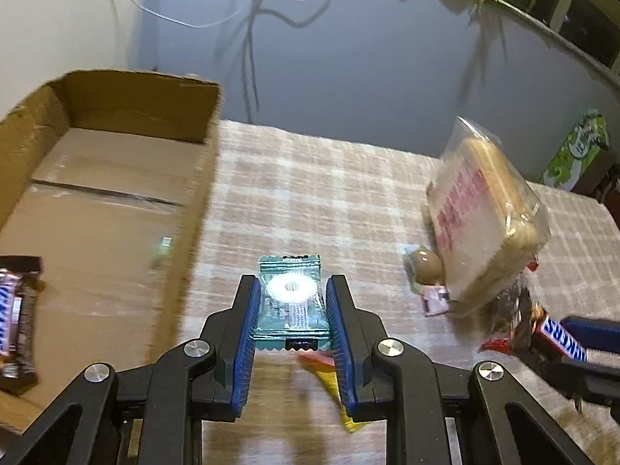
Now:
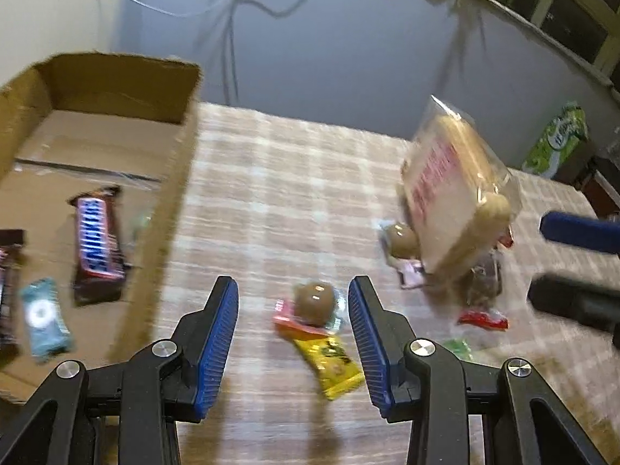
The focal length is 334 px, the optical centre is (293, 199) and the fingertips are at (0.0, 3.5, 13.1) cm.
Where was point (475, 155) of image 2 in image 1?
[503, 180]
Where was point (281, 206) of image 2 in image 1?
[303, 231]
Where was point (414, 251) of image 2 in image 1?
[439, 277]
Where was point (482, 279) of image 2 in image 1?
[507, 305]
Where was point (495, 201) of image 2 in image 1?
[523, 232]
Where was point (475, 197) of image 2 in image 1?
[504, 227]
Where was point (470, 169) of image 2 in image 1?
[499, 197]
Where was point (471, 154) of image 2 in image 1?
[499, 180]
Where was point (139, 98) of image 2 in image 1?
[157, 116]
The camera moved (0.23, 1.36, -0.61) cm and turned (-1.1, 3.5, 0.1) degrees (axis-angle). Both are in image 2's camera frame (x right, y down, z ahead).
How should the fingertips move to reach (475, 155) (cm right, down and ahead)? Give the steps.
Match in image 1: (503, 180)
Lens distortion: too large to triangulate
Depth by eye ≈ 20.2 cm
Right of the camera ≈ 12.4 cm
Down from the camera ≈ -3.0 cm
From the fingertips = (right, down, depth) - fingertips = (12.4, -3.0, 20.2) - (0.0, 3.5, 13.1) = (12.4, -6.5, 7.1) cm
Would the fingertips close on that exact spot? no
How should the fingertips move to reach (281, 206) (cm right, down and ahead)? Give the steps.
Match in image 1: (303, 231)
Lens distortion: small
With the camera's turn undone = (303, 231) rotated by (1.1, -3.5, -0.1) degrees = (283, 225)
Shift in y = 225 - 206 = 19 px
Pixels from centre = 225 - 199 = 26 px
Depth = (focal length · move down - pixels from centre · move ahead) / shift = (334 · 1.36 - 26 · (-0.61)) / 19 = (454.24 - (-15.86)) / 19 = 470.1 / 19 = 24.7 cm
Right of the camera = (x - centre x) · depth / focal length = (281 - 293) · 24.7 / 334 = -0.9 cm
Down from the camera = (y - centre y) · depth / focal length = (206 - 199) · 24.7 / 334 = 0.5 cm
From the fingertips = (right, down, depth) - fingertips = (-0.9, 0.5, 24.7) - (0.0, 3.5, 13.1) = (-0.9, -3.0, 11.6) cm
Would the fingertips close on that exact spot? no
